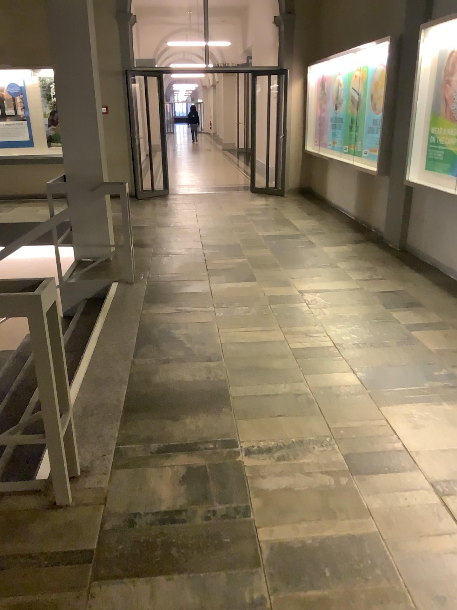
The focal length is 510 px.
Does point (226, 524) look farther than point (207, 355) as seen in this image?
No

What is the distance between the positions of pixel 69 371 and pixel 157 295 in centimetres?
135

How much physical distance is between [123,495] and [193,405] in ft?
2.39

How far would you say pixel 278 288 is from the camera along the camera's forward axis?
443 cm

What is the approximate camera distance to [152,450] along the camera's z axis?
2.35 m

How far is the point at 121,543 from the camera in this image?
1839 mm

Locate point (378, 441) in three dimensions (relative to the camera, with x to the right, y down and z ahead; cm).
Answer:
(72, 67, 240)

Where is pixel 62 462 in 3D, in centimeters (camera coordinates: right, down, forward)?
(-66, 65, 201)

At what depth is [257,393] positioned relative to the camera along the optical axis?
9.27 ft

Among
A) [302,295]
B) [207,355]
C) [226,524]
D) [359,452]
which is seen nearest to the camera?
[226,524]

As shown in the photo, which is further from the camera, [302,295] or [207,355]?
[302,295]

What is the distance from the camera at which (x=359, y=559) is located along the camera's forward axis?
176 centimetres

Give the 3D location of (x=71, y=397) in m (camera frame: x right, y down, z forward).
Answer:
(-0.82, 0.53, 2.67)

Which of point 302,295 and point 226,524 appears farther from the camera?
point 302,295

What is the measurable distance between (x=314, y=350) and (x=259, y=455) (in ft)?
3.78

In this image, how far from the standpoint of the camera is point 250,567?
1.74m

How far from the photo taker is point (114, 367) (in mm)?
3139

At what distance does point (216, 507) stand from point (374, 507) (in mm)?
620

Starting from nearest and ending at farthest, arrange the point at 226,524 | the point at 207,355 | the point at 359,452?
the point at 226,524 < the point at 359,452 < the point at 207,355

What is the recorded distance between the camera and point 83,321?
387 centimetres

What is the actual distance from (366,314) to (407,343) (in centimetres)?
52

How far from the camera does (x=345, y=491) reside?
2086 millimetres

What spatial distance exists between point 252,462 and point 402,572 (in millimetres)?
756
